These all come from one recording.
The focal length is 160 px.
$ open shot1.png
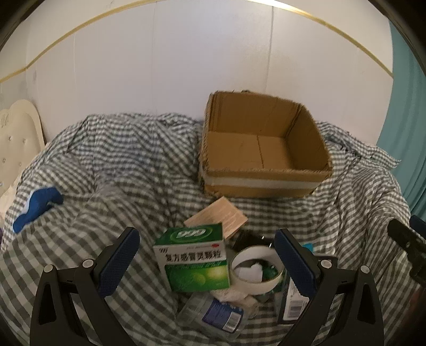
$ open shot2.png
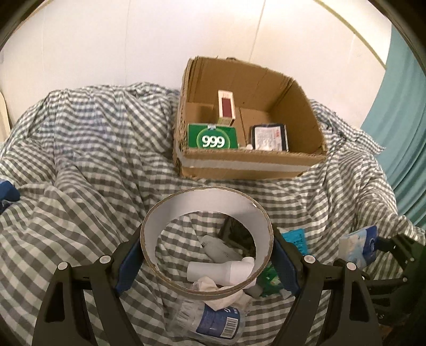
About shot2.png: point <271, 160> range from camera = 23.2 cm
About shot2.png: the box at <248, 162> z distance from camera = 23.4 cm
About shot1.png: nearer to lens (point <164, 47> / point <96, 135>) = point <164, 47>
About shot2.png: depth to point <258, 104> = 39.4 cm
